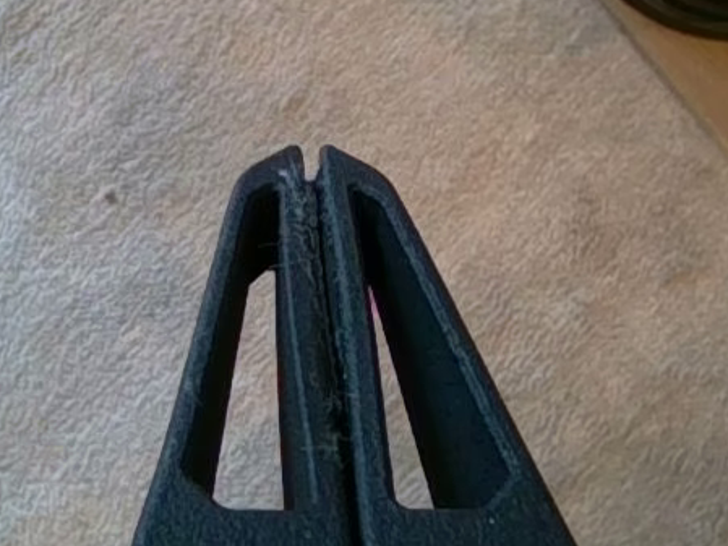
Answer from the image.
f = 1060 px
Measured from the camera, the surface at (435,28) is 0.704 metres away.
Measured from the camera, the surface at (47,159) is 0.656 metres away.
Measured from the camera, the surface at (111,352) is 0.652 metres away.
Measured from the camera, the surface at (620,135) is 0.716 metres away.
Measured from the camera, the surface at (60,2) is 0.667 metres away.
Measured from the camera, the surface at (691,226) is 0.718 metres away.
